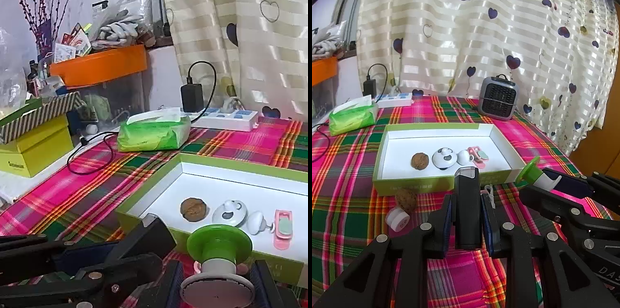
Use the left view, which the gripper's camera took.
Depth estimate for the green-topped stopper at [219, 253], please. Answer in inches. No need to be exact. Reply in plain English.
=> The distance between the lens and the green-topped stopper at [219, 253] is 4 inches.
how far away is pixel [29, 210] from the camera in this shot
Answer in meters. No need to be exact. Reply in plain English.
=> The camera sees pixel [29, 210] at a depth of 0.40 meters.
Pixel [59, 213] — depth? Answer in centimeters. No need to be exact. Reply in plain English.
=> Pixel [59, 213] is at a depth of 37 centimeters.
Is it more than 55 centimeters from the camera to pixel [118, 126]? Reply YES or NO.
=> YES.
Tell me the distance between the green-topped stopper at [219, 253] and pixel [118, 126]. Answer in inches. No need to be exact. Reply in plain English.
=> The distance of the green-topped stopper at [219, 253] from pixel [118, 126] is about 25 inches.
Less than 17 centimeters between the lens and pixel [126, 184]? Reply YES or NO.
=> NO.
